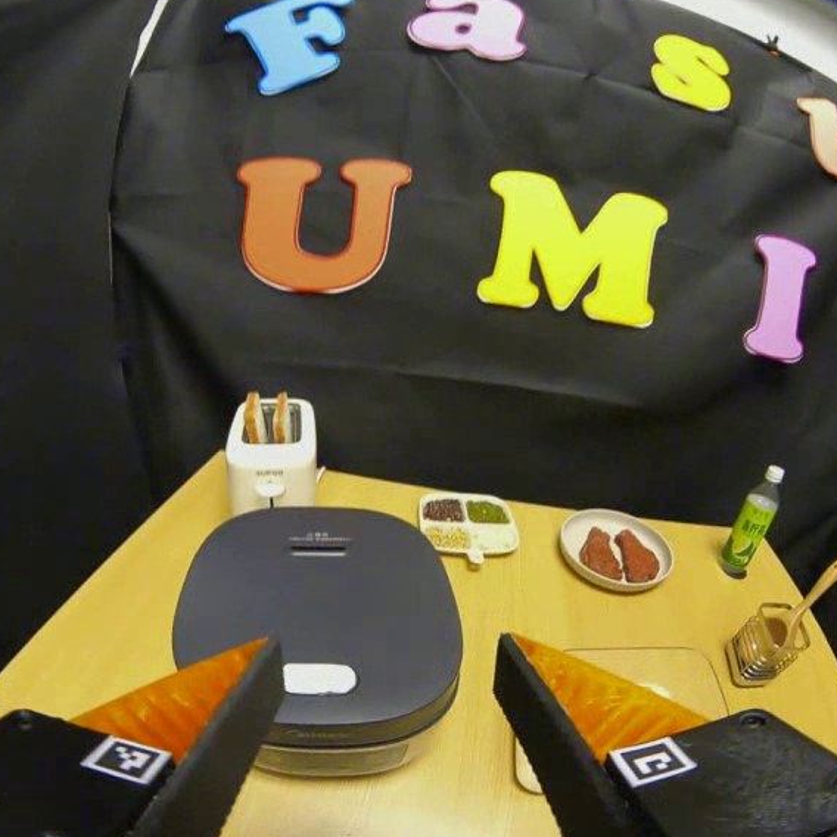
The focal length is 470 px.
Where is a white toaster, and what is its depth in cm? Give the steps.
Location: (268, 466)
Endpoints: (226, 460), (315, 452)
Span in pixels = √((315 - 226)² + (460 - 452)²) = 89 px
Physical span ≈ 11.7 cm
Distance from the camera = focal length · physical span / span in pixels = 470 · 11.7 / 89 = 61.8 cm
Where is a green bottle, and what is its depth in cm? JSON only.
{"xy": [759, 503], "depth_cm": 56.5}
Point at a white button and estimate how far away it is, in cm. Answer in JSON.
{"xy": [314, 680], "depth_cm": 26.1}
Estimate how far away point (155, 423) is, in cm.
94.3
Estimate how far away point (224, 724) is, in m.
0.084
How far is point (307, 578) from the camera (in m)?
0.349
